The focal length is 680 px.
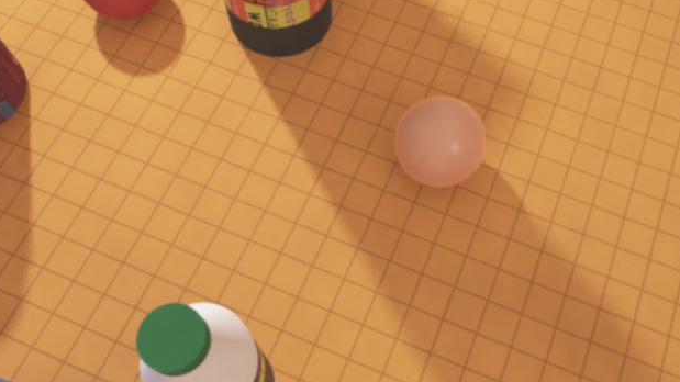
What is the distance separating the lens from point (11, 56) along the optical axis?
1.772ft

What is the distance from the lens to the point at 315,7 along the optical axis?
534 millimetres

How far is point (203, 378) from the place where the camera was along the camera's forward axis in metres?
0.325

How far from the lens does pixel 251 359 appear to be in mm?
351

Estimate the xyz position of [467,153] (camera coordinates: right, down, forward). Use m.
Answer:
(0.089, -0.026, 0.471)

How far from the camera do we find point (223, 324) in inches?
13.47

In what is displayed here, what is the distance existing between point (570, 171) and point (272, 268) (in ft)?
0.785

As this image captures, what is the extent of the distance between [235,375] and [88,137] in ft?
0.929

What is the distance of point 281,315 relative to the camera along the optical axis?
1.591 ft

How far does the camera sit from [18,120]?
1.814ft

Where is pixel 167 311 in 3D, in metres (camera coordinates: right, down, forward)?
(-0.076, 0.053, 0.310)

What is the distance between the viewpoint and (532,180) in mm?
521
